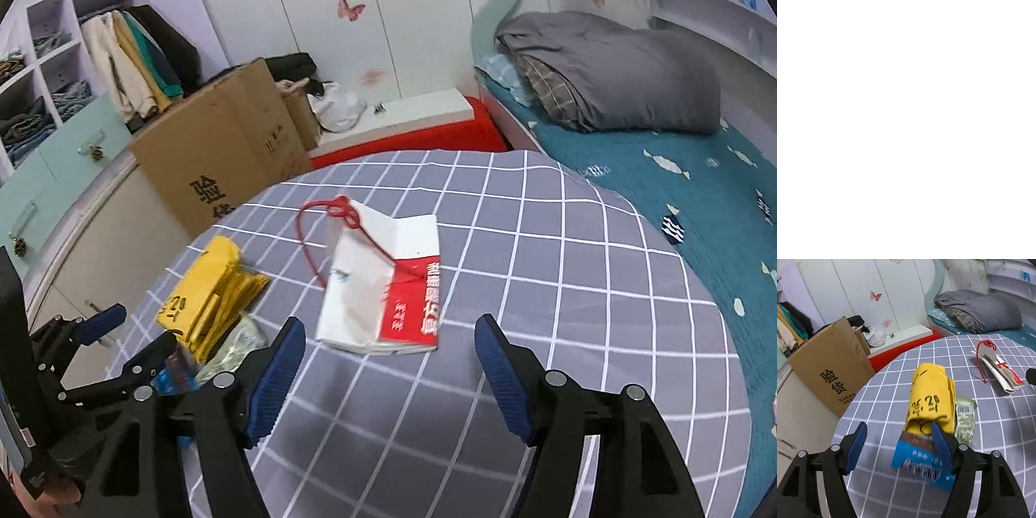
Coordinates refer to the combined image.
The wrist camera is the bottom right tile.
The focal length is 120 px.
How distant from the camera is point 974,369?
0.20m

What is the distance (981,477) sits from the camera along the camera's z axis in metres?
0.09

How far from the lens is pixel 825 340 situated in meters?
0.54

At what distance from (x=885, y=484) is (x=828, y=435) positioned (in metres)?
0.90

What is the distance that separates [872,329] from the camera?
108.5 cm

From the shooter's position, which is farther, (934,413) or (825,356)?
(825,356)

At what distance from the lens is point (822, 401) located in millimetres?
802

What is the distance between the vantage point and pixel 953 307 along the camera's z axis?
852mm

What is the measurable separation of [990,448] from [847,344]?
0.74 m

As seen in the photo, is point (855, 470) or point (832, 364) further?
point (832, 364)

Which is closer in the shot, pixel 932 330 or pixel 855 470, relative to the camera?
pixel 855 470

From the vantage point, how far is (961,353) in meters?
0.24

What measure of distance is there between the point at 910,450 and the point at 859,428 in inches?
2.54

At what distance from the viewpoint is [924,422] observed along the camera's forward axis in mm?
150

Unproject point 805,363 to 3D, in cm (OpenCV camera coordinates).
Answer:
(-62.7, -16.6, 56.7)

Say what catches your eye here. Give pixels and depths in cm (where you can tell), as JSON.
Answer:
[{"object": "grey checked tablecloth", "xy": [1007, 438]}, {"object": "red cord", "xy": [978, 361]}, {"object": "folded yellow bag", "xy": [927, 398], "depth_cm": 13.4}, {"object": "pale green wrapper", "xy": [965, 420], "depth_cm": 14.1}, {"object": "blue snack wrapper", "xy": [921, 466], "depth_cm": 10.8}, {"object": "tall cardboard box", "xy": [831, 370], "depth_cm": 67.6}]

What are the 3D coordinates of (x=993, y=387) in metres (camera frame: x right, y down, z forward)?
(0.144, -0.003, 0.166)

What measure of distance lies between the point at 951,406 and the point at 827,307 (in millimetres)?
1423
